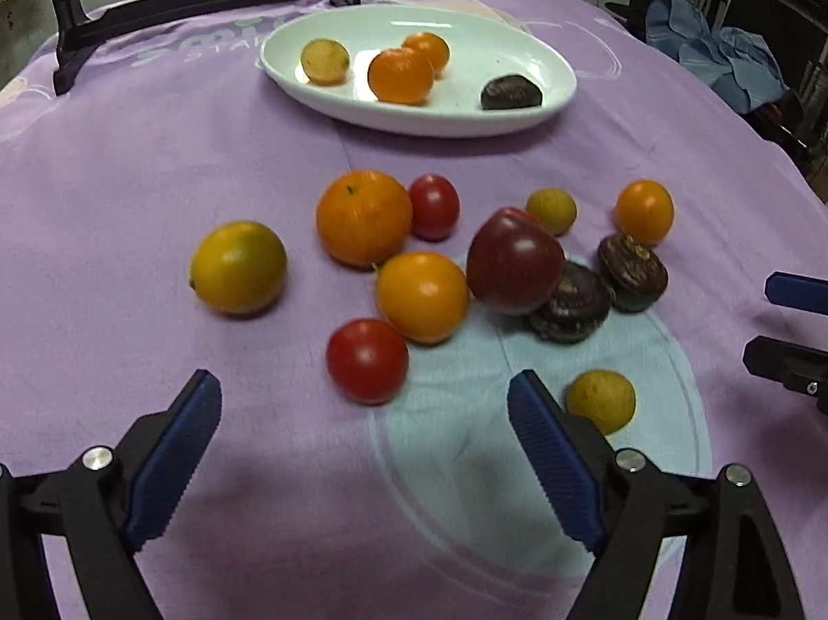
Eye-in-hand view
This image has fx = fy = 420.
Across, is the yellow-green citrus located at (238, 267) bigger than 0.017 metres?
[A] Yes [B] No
A
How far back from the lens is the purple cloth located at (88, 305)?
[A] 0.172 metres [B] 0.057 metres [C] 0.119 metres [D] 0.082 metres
A
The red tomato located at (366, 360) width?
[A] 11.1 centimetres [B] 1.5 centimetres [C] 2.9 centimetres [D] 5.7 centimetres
C
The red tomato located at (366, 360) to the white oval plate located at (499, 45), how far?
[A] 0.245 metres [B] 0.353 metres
B
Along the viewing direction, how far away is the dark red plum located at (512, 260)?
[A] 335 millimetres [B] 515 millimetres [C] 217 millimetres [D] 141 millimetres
D
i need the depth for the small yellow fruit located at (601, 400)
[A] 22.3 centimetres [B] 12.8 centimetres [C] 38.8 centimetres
B
